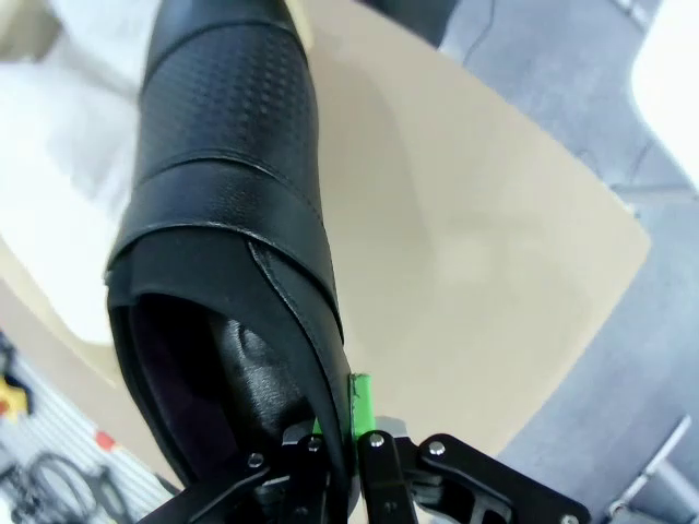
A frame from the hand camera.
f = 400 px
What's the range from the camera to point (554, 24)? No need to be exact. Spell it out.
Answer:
Forty-two inches.
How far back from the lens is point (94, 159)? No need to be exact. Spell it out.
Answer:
Ten inches.
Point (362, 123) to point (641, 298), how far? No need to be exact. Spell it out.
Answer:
Fifty-four inches.
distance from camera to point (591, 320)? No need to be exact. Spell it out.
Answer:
Fourteen inches.
